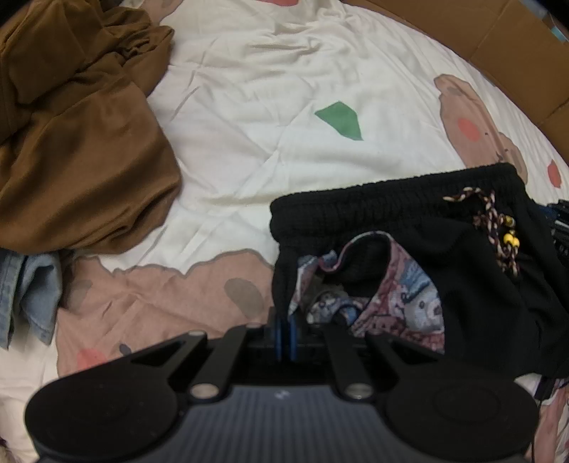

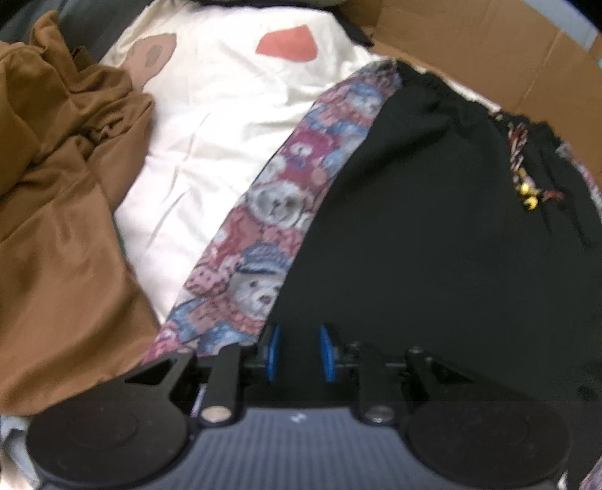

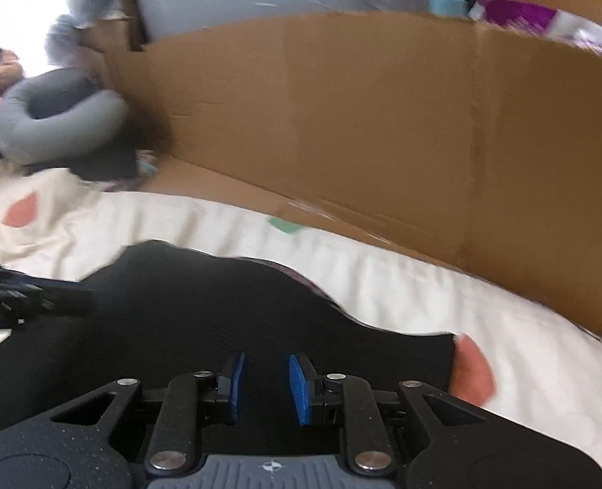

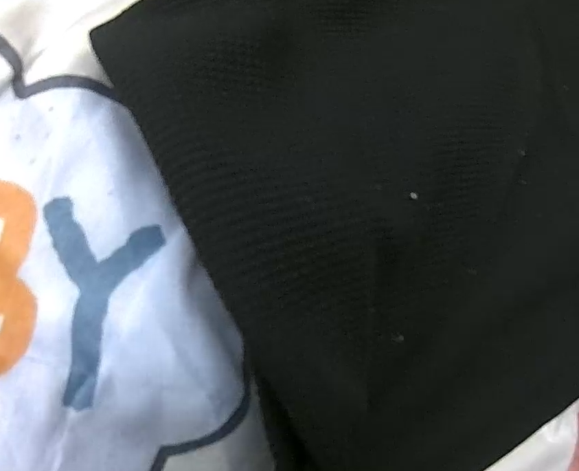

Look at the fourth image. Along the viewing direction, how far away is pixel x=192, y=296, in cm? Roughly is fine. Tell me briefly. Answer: About 13 cm from the camera.
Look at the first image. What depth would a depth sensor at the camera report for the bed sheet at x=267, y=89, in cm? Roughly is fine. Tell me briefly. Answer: Around 24 cm.
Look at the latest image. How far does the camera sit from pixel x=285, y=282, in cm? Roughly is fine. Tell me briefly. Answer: Estimated at 13 cm.
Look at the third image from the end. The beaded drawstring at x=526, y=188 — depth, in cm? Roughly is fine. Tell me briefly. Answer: 21 cm or so.
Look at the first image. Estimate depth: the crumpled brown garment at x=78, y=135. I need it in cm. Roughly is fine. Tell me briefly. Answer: Around 16 cm.
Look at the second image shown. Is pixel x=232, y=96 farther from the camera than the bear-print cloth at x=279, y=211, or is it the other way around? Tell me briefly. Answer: I think pixel x=232, y=96.
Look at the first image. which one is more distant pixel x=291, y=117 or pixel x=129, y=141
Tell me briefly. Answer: It would be pixel x=291, y=117.
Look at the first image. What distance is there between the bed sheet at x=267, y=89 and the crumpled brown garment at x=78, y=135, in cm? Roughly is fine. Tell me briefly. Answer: It's about 19 cm.
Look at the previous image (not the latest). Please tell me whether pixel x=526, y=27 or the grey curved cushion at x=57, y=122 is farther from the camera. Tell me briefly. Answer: The grey curved cushion at x=57, y=122 sits farther back.
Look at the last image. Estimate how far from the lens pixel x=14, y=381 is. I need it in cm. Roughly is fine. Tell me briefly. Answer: 10 cm.
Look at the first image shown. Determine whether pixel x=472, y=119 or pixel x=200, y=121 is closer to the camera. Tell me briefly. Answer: Pixel x=200, y=121 is nearer the lens.
